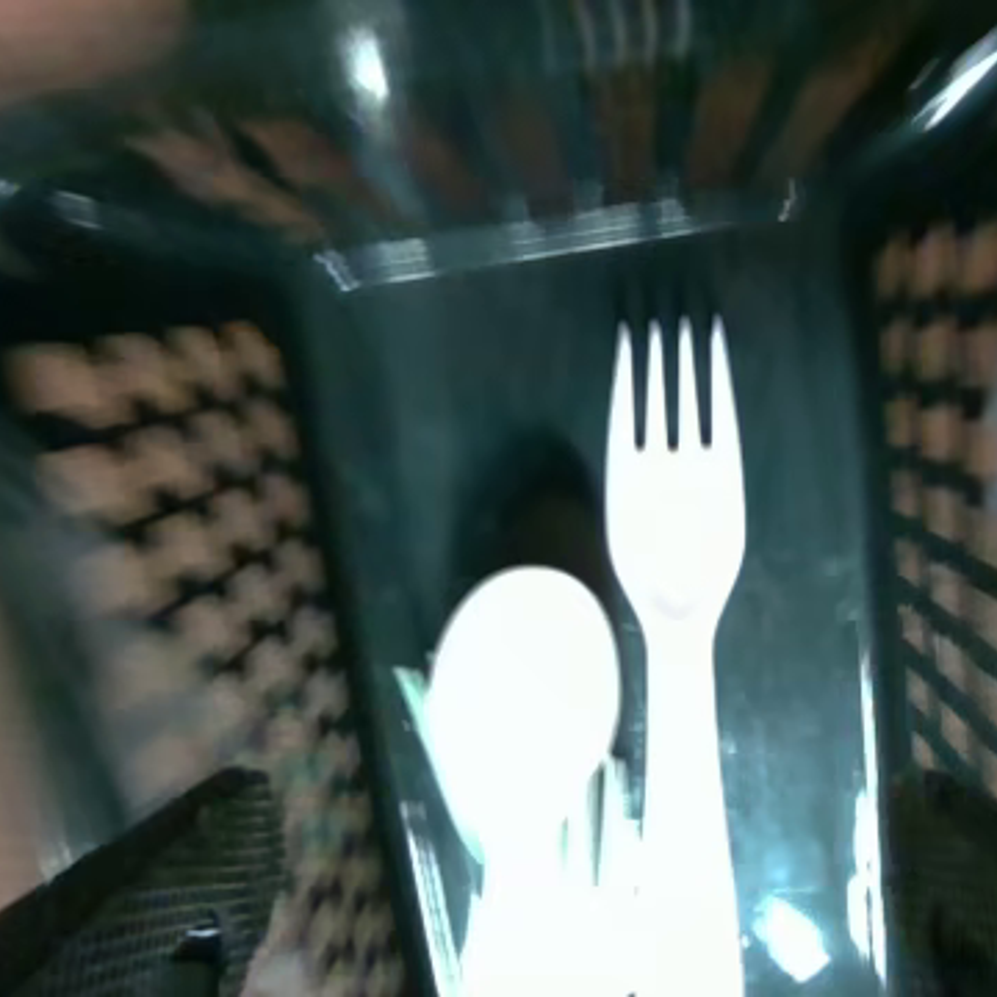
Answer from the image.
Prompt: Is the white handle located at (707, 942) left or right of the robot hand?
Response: right

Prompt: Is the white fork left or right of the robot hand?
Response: right

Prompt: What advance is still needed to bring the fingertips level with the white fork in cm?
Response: 8.0

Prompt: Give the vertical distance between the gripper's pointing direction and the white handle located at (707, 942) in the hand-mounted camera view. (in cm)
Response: down: 9.3

